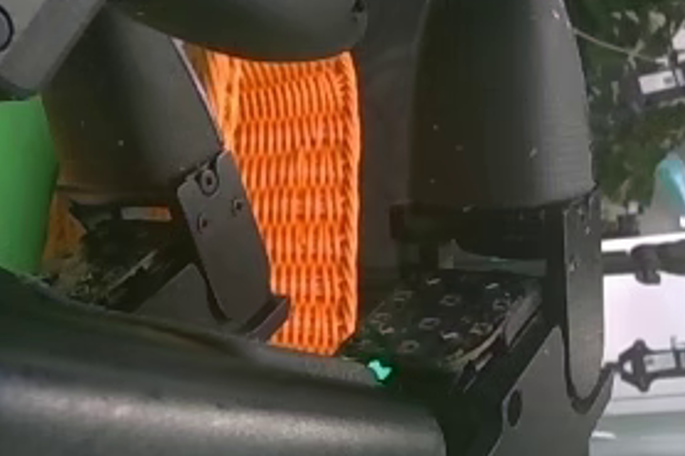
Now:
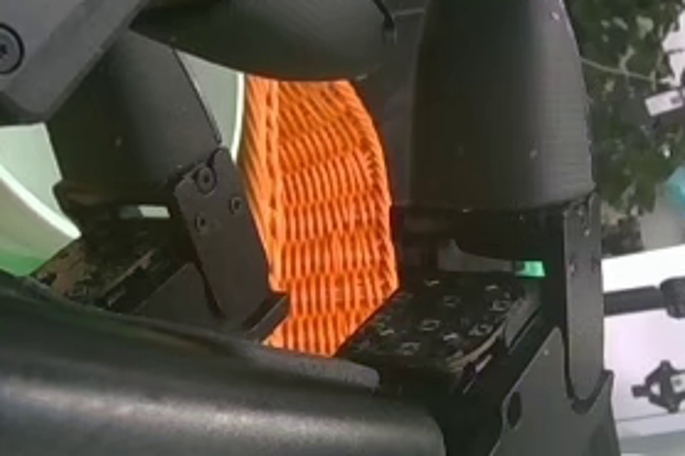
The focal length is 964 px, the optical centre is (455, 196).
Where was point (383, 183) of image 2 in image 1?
[352, 104]
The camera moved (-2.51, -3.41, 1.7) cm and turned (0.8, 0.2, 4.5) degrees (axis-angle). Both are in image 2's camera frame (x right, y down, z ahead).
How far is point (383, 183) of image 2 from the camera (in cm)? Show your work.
In image 1: (352, 104)
Lens distortion: small
With the camera's turn undone = (352, 104) rotated by (-0.8, -0.2, -4.5) degrees = (342, 126)
Parallax in y = 126 - 183 = -57 px
Pixels from centre = 126 - 196 = -70 px
Depth = (focal length * move down - pixels from centre * move ahead) / parallax = (964 * (-3.41) - (-70) * 1.7) / (-57) = (-3287.24 - (-119)) / (-57) = -3168.24 / (-57) = 55.6 cm
